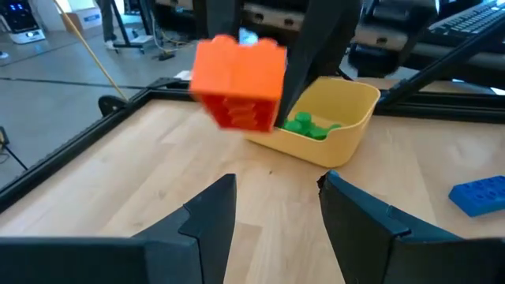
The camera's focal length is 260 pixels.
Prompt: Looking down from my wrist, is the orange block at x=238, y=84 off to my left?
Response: Yes.

